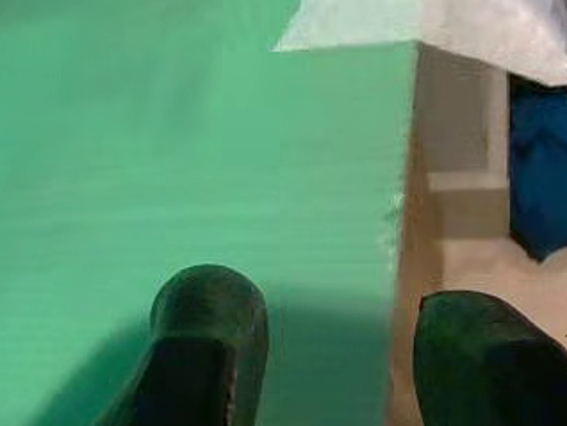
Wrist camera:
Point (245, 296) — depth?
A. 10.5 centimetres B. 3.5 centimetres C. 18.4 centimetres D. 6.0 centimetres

A.

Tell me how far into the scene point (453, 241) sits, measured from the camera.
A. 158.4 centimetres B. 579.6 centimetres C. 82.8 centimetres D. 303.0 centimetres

C.

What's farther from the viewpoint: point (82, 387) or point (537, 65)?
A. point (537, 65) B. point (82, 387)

A.

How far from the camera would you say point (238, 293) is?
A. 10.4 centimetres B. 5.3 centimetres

A.

